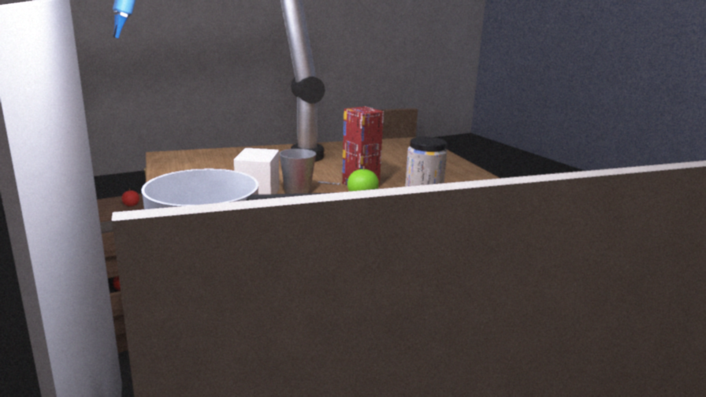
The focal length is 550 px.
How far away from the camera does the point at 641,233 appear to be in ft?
2.371

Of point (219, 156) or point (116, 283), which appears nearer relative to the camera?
point (219, 156)

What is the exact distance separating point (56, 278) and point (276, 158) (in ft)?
1.730

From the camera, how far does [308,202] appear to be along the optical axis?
54.7 cm

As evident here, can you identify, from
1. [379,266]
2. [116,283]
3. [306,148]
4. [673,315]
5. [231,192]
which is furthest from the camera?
[116,283]

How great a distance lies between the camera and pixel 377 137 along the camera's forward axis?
4.290 feet

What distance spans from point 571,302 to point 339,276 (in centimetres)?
33.4

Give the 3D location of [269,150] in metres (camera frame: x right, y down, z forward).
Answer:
(-0.193, -0.111, 1.281)

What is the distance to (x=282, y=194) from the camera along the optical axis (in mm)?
918

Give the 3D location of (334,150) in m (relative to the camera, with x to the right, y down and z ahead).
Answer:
(-0.056, -0.147, 1.670)

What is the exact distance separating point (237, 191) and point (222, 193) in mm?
35

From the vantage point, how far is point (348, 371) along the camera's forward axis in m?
0.635

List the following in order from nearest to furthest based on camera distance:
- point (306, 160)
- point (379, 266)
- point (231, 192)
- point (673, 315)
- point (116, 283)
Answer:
point (379, 266), point (673, 315), point (231, 192), point (306, 160), point (116, 283)

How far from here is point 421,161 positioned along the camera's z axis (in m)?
1.173

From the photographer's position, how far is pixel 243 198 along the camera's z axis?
3.064 feet

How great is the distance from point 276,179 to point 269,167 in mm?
79

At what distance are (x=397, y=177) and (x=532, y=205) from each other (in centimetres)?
80.2

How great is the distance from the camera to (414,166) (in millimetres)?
1188

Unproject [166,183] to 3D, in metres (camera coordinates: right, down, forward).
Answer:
(-0.351, -0.029, 1.037)

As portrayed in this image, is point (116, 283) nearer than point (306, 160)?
No

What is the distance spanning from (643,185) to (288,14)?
0.995m

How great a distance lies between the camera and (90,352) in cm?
121.2
